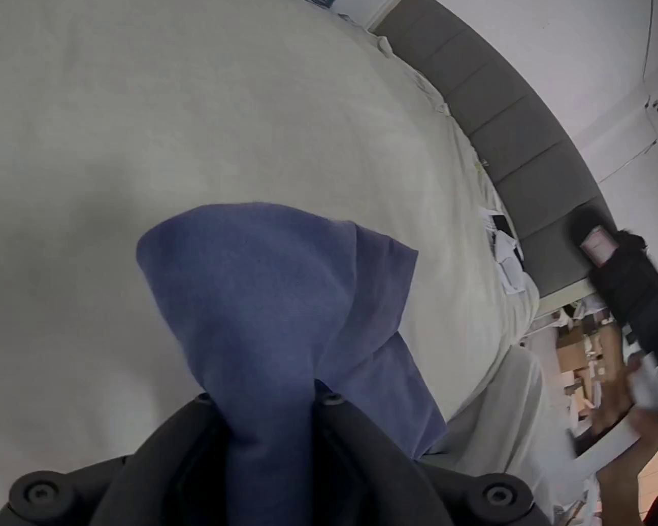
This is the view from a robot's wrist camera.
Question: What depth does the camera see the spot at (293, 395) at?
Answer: 9.1 centimeters

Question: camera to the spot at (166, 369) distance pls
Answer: 13.6 centimeters

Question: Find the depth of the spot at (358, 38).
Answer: 70.7 centimeters

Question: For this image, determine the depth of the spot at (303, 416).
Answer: 8.9 centimeters

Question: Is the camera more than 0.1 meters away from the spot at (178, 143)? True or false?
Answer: true

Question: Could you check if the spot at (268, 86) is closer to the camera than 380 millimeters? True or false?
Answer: true

